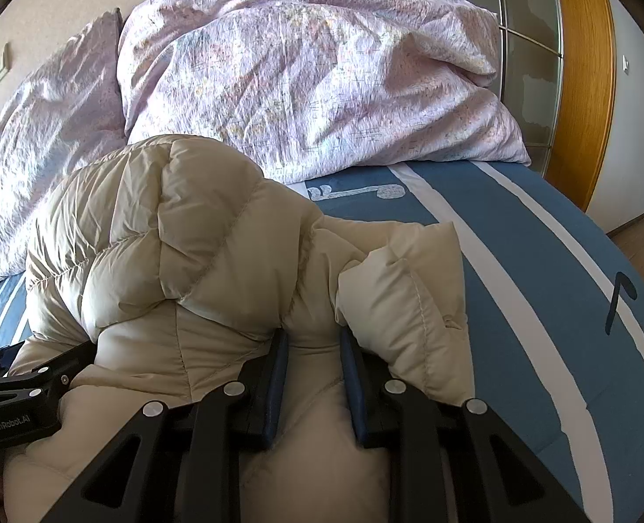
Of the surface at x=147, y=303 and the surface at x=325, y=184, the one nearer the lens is the surface at x=147, y=303.
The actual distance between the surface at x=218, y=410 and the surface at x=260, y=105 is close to 28.3 cm.
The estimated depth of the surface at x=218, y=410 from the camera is 6.3 cm.
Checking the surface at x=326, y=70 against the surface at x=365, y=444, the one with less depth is the surface at x=365, y=444.
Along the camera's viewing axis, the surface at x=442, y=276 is 10.5 cm out.
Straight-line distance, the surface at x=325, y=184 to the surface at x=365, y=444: 26.7 cm.
